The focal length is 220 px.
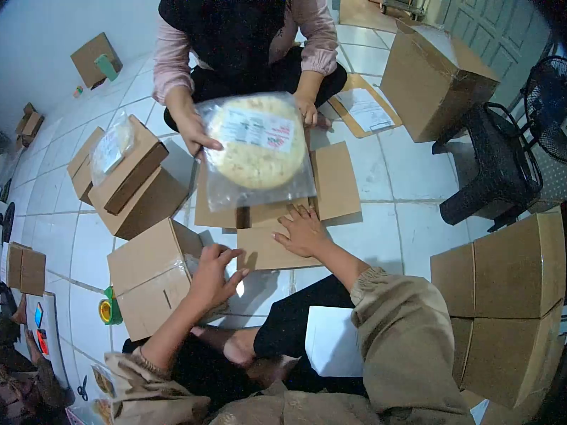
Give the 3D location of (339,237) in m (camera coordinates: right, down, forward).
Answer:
(0.151, 0.068, 0.578)

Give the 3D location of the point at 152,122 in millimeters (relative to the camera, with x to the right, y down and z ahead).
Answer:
(-538, -375, 734)

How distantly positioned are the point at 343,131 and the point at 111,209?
727 millimetres

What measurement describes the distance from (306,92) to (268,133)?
0.681 ft

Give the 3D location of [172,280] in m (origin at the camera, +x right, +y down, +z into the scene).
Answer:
(-0.223, 0.140, 0.388)

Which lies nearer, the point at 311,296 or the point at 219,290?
the point at 219,290

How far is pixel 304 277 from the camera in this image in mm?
554

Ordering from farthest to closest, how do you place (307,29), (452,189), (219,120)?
(452,189), (307,29), (219,120)

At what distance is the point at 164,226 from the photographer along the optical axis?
0.42 metres

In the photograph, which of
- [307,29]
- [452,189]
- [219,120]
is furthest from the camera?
[452,189]

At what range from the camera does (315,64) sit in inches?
18.47

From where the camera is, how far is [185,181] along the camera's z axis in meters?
0.64

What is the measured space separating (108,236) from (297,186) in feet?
2.24

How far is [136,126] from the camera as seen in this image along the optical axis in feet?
1.49

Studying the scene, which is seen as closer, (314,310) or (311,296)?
(314,310)

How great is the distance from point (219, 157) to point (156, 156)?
0.20 m

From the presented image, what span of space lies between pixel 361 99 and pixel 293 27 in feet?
1.32

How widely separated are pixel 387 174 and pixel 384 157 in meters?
0.07

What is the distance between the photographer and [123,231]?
44.5cm

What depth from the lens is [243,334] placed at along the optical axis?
0.46 m

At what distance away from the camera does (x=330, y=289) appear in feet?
1.39

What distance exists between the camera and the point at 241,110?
38.9cm
